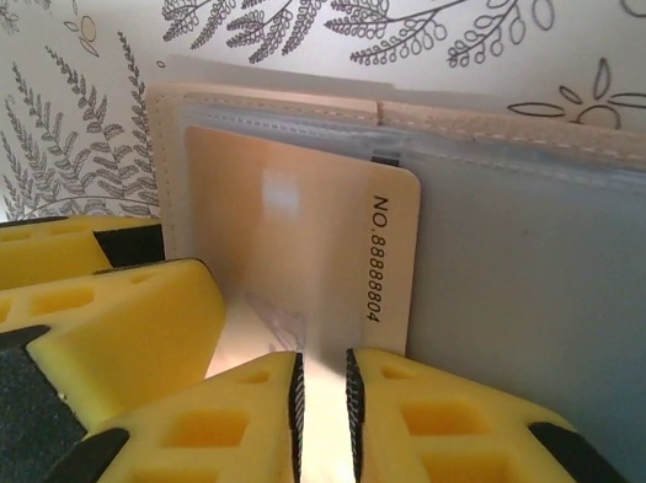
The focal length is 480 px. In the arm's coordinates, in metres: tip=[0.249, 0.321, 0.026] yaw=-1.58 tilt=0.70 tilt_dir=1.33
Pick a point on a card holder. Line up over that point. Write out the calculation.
Card holder: at (513, 134)
Where the gripper would land: (338, 361)
Offset right in the picture ≈ 0.028 m
Offset up in the picture ≈ 0.047 m
Picture right, in the arm's axes = (cos(yaw), sin(yaw)) = (cos(-1.58), sin(-1.58)) = (-0.009, -1.000)
Picture up, in the arm's axes = (-sin(yaw), cos(yaw)) = (1.000, -0.009)
Move = offset right * picture right + offset up * picture up = 0.028 * (-0.009, -1.000) + 0.047 * (1.000, -0.009) = (0.047, -0.028) m
New position = tip + move = (0.249, 0.321) + (0.047, -0.028) = (0.296, 0.293) m
Length of the move = sqrt(0.047^2 + (-0.028)^2) = 0.055 m
Lined up to begin with (within 0.02 m)? 0.055 >= 0.02, so no
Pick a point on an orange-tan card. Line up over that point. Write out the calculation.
Orange-tan card: at (292, 226)
Where the gripper would land: (338, 361)
Offset right in the picture ≈ -0.011 m
Offset up in the picture ≈ 0.027 m
Picture right, in the arm's axes = (cos(yaw), sin(yaw)) = (cos(-1.58), sin(-1.58)) = (-0.009, -1.000)
Picture up, in the arm's axes = (-sin(yaw), cos(yaw)) = (1.000, -0.009)
Move = offset right * picture right + offset up * picture up = -0.011 * (-0.009, -1.000) + 0.027 * (1.000, -0.009) = (0.027, 0.011) m
New position = tip + move = (0.249, 0.321) + (0.027, 0.011) = (0.276, 0.332) m
Length of the move = sqrt(0.027^2 + 0.011^2) = 0.029 m
Lined up to begin with (within 0.02 m)? 0.029 >= 0.02, so no
